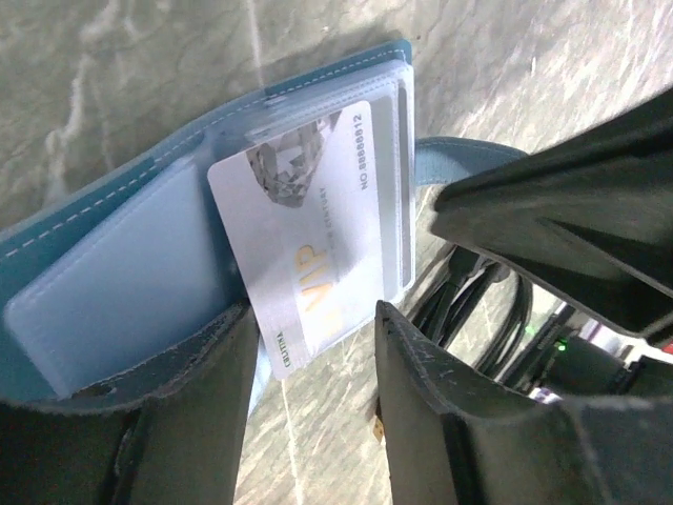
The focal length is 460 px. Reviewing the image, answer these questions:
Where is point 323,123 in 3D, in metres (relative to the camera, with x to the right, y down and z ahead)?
(-0.004, -0.037, 0.130)

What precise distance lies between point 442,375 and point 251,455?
5.91 inches

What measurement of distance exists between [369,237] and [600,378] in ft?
1.16

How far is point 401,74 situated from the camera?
14.3 centimetres

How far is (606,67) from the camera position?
10.95 inches

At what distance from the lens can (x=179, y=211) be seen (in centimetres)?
11.5

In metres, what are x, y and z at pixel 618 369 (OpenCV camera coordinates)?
(0.257, 0.107, 0.409)

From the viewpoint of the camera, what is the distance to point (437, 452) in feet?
0.20

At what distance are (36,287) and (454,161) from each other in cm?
15.1

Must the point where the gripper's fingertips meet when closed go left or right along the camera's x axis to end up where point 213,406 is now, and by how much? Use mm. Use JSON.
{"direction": "left", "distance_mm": 19}

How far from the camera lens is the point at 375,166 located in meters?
0.15

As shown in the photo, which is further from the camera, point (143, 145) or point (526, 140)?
point (526, 140)

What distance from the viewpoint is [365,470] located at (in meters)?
0.30

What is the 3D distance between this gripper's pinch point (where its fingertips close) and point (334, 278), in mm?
18

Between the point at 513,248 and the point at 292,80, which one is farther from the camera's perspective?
the point at 513,248

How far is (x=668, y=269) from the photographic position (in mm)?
139

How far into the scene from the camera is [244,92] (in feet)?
0.42

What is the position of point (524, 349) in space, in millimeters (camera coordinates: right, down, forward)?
(177, 92, 426)

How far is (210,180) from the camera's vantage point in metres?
0.12

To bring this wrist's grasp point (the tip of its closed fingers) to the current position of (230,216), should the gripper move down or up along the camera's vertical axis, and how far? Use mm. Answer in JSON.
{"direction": "up", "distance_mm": 28}

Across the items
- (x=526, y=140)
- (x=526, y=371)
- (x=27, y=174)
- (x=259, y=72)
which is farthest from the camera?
(x=526, y=371)

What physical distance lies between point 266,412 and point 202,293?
0.09 meters

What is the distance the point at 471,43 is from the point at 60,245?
166 millimetres

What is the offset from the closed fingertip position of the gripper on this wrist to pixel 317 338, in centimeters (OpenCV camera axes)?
(-0.1, 1.4, 2.2)

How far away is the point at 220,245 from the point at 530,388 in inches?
16.08

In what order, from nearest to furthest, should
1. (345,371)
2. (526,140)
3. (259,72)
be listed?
(259,72) → (345,371) → (526,140)

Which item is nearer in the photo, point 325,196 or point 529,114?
point 325,196
